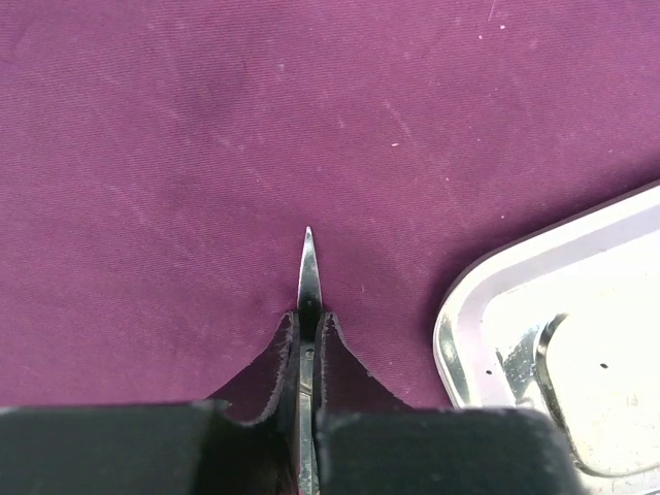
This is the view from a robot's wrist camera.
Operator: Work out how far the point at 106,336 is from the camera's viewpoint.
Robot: Close to 149 mm.
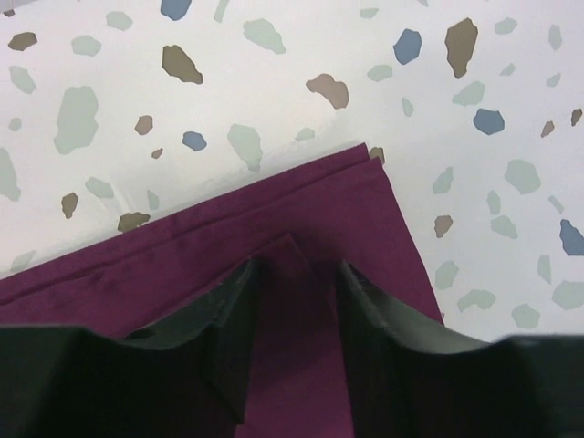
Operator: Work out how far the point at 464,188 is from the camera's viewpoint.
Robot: Close to 166 mm.
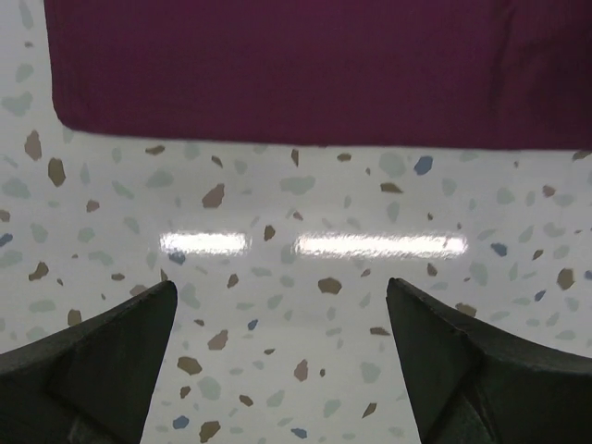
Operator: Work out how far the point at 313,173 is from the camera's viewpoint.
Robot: Close to 267 mm.
